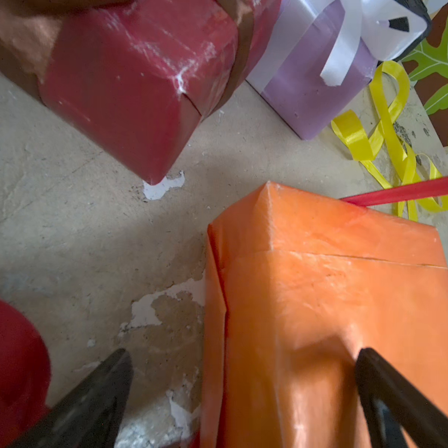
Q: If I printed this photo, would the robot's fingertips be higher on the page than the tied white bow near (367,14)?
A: No.
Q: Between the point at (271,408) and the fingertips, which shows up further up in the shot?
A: The fingertips.
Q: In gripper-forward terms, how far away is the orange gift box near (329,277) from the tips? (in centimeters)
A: 2.2cm.
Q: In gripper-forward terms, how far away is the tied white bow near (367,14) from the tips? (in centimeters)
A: 17.5cm.
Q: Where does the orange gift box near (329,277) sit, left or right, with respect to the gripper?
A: Right.
